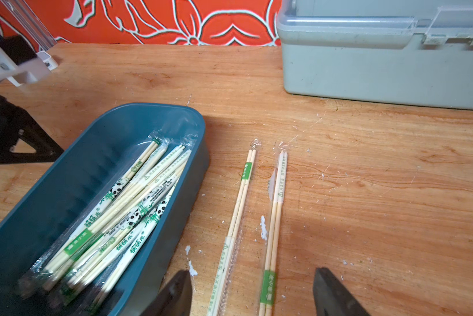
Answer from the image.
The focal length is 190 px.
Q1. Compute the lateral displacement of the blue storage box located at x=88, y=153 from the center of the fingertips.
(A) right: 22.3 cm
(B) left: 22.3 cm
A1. (B)

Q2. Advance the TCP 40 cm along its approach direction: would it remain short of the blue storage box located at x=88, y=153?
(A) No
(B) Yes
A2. (A)

